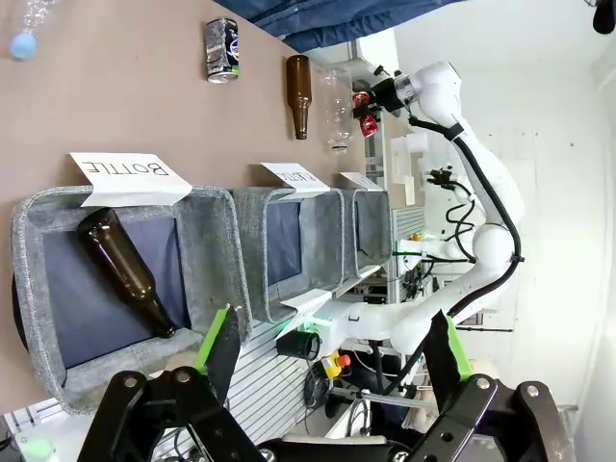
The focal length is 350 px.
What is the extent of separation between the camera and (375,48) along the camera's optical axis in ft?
4.949

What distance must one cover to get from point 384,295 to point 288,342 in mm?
1338

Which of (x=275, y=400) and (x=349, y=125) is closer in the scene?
(x=275, y=400)

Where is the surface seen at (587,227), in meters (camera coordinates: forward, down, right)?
(2.865, -0.090, 2.974)

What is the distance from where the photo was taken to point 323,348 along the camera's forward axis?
3.493 ft

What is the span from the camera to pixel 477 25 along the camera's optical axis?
2.581 meters

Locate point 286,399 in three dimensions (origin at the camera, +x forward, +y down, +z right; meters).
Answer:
(1.005, 0.510, -0.068)

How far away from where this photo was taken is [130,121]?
1.364 ft

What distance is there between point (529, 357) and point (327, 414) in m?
3.308

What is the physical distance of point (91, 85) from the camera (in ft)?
1.166

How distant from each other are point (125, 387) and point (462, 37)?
377.2 centimetres

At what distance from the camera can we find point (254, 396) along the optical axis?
0.868 m

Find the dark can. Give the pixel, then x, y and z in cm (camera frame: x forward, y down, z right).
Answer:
[220,50], at (50.9, -30.7, -14.4)

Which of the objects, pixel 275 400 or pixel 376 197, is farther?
pixel 376 197

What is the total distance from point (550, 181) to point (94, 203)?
3922 millimetres

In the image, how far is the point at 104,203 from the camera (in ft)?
1.113

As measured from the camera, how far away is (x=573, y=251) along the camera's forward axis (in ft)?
9.738

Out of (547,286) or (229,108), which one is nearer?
(229,108)
